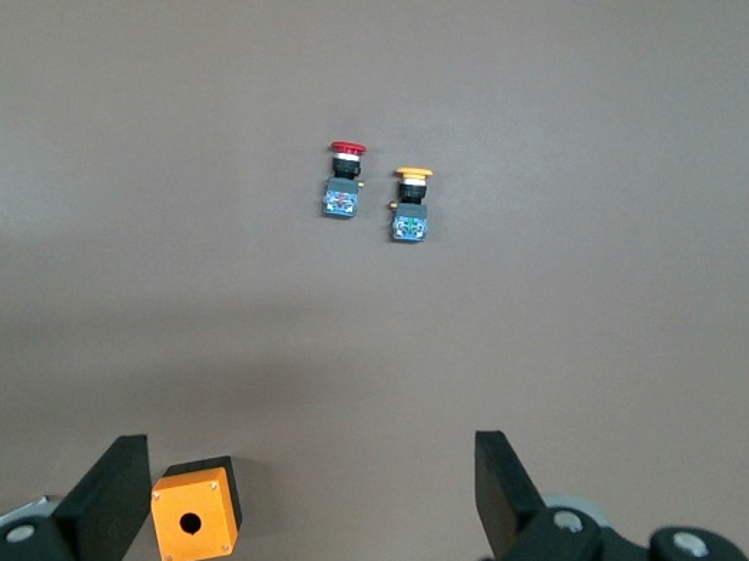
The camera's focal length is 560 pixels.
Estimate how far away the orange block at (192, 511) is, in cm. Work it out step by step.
True span: about 8.6 cm
Edge pixels: (154, 518), (239, 503)
Apparent span = sqrt((239 - 154)^2 + (518 - 503)^2) = 86 px
Depth = focal length * true span / apparent span = 560 * 8.6 / 86 = 56.0 cm
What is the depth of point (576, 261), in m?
0.610
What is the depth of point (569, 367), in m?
0.613
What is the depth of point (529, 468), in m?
0.616
